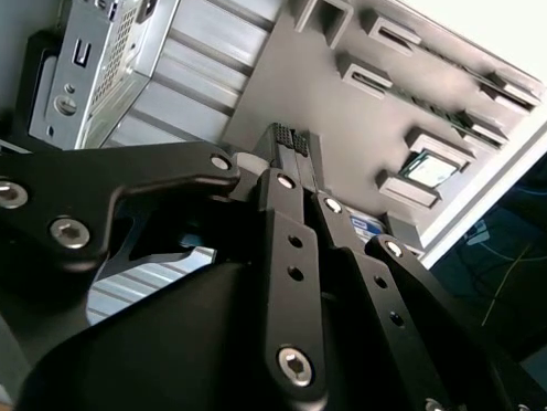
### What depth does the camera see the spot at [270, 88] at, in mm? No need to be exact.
353 millimeters.

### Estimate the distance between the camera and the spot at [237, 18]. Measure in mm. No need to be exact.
325 millimeters.

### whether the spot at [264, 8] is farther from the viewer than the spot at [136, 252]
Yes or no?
Yes.

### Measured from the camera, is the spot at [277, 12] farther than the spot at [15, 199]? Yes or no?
Yes.

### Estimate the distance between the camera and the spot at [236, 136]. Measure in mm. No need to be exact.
378 millimeters.

